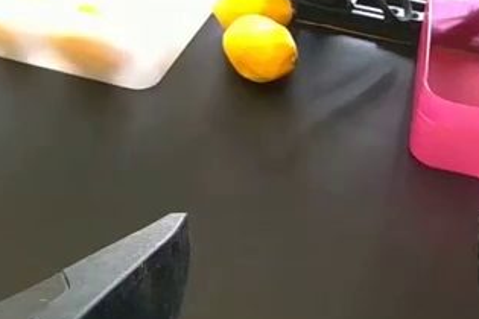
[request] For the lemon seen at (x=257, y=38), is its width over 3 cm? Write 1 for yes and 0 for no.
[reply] 1
